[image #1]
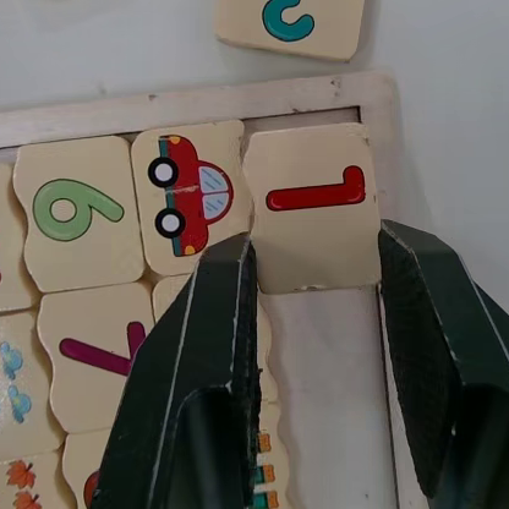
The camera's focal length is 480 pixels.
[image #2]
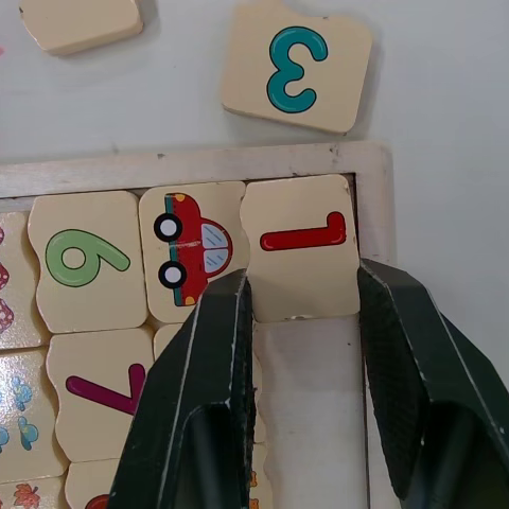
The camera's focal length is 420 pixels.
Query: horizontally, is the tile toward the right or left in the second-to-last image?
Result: left
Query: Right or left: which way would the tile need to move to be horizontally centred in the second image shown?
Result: right
